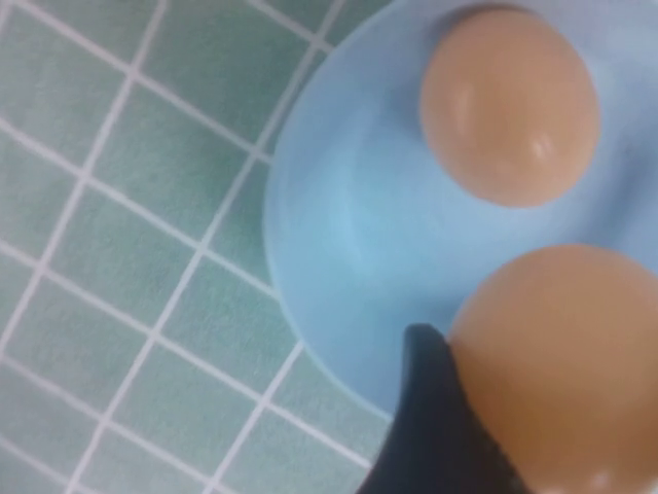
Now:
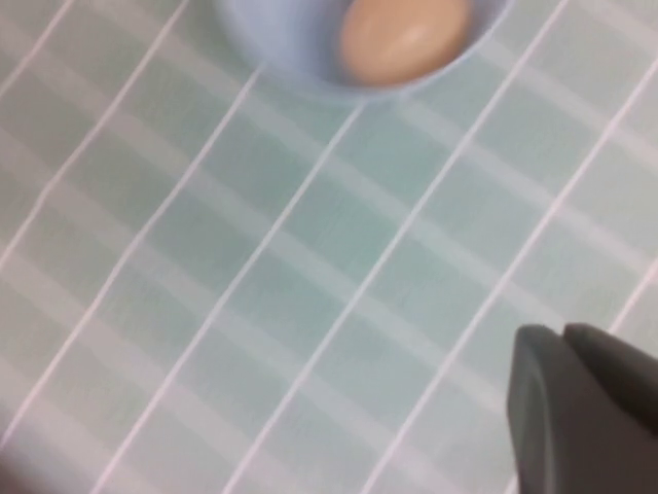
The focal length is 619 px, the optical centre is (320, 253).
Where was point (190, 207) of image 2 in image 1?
[279, 428]
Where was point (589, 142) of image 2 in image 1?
out of view
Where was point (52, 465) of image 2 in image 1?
out of view
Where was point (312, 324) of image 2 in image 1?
out of view
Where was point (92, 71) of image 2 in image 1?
[133, 269]
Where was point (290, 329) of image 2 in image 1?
out of view
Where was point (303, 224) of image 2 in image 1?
hidden
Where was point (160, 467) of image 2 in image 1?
out of view
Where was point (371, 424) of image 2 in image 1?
out of view
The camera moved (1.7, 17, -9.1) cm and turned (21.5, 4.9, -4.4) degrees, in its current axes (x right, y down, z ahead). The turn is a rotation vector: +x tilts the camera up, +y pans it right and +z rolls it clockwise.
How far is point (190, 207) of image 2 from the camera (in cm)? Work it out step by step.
In image 1: (279, 428)
Lens distortion: small
With the camera's turn undone = (279, 428) rotated by (-21.5, -4.9, 4.4) degrees = (184, 721)
Parallax in y = 721 - 207 = 514 px
Pixels from centre = 721 - 253 = 468 px
Depth = (focal length · move down - pixels from centre · move ahead) / parallax = (619 · 17 - 468 · (-9.1)) / 514 = (10523 - (-4258.8)) / 514 = 14781.8 / 514 = 28.8 cm
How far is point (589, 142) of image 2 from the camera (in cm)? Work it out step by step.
In image 1: out of view, so can't triangulate
Depth by eye ≈ 27.5 cm
